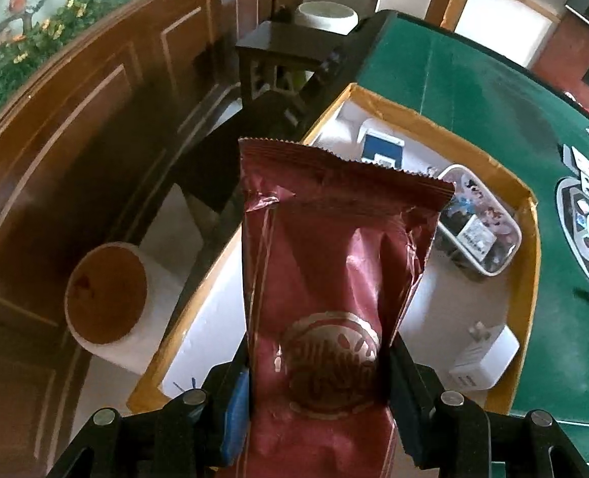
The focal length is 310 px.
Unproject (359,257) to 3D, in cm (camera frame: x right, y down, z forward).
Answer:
(2.2, 0.6, 10.4)

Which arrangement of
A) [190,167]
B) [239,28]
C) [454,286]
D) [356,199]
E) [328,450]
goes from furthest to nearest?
[239,28]
[190,167]
[454,286]
[356,199]
[328,450]

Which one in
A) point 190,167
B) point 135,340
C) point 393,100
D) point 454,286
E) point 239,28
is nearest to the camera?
point 454,286

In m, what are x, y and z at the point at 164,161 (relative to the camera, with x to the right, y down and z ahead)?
(-0.498, -0.302, 1.108)

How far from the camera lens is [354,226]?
0.108 metres

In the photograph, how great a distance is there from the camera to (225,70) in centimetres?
126.0

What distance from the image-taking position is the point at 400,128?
0.279 meters

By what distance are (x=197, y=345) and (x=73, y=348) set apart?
948 mm

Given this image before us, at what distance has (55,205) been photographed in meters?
0.641

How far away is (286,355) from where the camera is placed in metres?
0.096

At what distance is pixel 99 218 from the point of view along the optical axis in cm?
84.7

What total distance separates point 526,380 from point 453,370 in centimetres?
9.5

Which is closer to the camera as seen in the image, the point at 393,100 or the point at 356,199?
the point at 356,199

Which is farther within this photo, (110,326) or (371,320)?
(110,326)

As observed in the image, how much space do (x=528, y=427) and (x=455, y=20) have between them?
5.599 feet

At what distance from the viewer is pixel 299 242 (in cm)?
10.7

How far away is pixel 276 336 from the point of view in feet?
0.322

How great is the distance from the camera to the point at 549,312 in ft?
0.767

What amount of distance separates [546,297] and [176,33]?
117.8cm

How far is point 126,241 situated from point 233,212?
0.939 meters

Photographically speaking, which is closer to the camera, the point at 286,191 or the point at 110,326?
the point at 286,191

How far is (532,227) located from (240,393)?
0.284 m

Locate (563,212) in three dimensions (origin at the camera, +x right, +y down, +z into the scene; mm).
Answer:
(345, -44, 296)
